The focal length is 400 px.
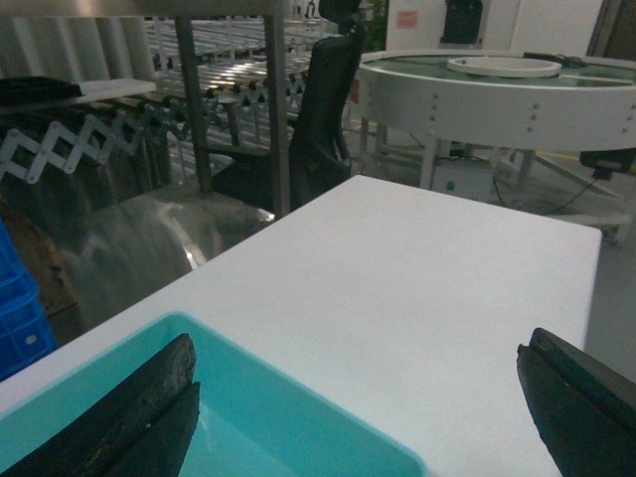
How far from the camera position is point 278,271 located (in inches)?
22.94

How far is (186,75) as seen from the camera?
127.4 cm

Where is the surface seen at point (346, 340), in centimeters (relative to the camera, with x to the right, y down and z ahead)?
(2.2, 10.5, 46.3)

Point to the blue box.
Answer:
[279, 428]

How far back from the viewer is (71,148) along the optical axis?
131.2 centimetres

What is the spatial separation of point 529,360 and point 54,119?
4.993 ft

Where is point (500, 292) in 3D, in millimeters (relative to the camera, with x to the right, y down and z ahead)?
(235, 60, 548)

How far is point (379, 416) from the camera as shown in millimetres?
372

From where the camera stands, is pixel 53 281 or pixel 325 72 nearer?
pixel 53 281

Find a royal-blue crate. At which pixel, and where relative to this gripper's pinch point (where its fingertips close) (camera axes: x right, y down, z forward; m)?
[20,318], offset (-0.357, 0.056, 0.356)

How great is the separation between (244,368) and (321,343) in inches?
6.54

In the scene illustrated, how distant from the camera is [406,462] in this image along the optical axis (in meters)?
0.238

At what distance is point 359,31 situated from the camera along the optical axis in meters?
1.340

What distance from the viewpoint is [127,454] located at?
0.072m

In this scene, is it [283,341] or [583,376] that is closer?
[583,376]

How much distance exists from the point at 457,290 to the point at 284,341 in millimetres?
249

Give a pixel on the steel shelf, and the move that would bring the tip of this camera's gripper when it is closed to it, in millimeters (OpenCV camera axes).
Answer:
(279,119), offset (-141, -384, 1025)

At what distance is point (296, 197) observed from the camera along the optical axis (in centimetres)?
141.7

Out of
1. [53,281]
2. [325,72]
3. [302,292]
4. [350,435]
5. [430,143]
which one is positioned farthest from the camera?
[430,143]

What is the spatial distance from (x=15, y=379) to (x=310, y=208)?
1.664ft
